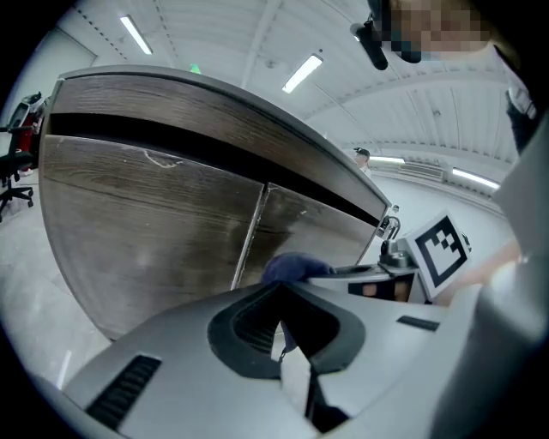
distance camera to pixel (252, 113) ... 0.121 meters
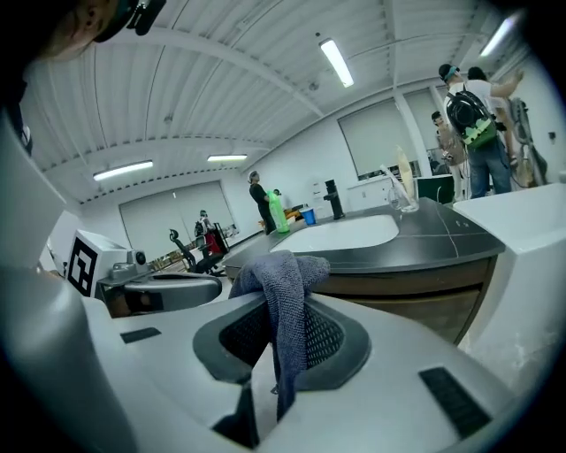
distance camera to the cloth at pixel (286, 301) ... 0.077 meters
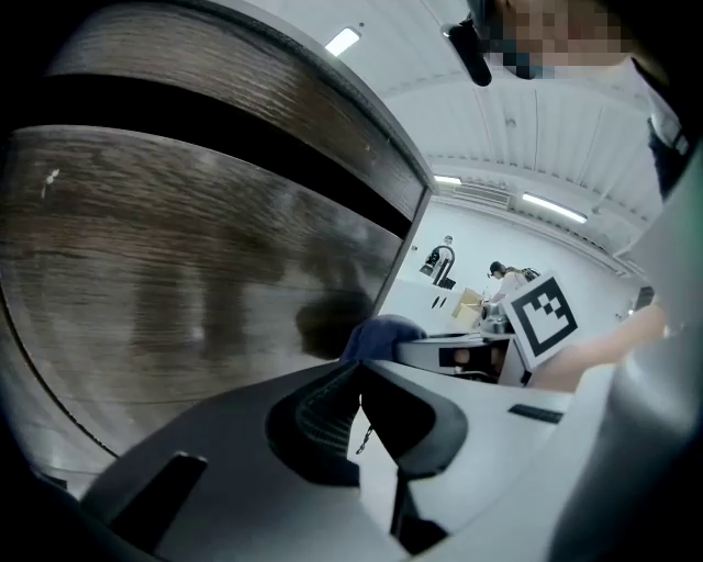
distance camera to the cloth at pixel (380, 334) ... 0.174 meters
